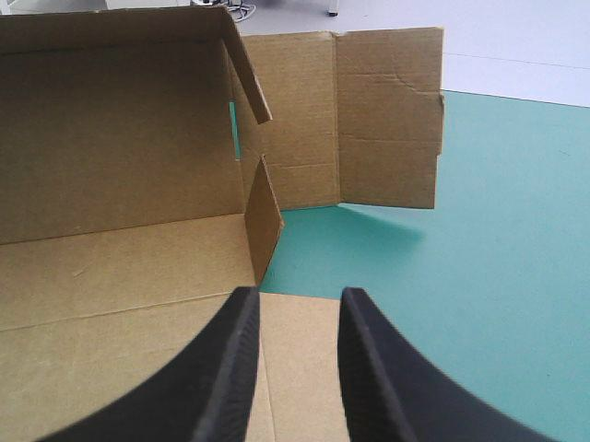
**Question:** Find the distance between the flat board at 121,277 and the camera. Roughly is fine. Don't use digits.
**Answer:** Four hundred twenty-five millimetres.

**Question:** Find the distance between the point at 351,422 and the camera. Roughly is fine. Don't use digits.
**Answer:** One hundred three millimetres.

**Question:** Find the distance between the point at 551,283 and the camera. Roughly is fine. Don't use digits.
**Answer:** Four hundred thirty-three millimetres.

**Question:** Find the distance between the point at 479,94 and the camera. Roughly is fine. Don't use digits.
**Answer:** Six hundred fifty-four millimetres.

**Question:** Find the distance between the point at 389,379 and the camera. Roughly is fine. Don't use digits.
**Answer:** Seventy-seven millimetres.

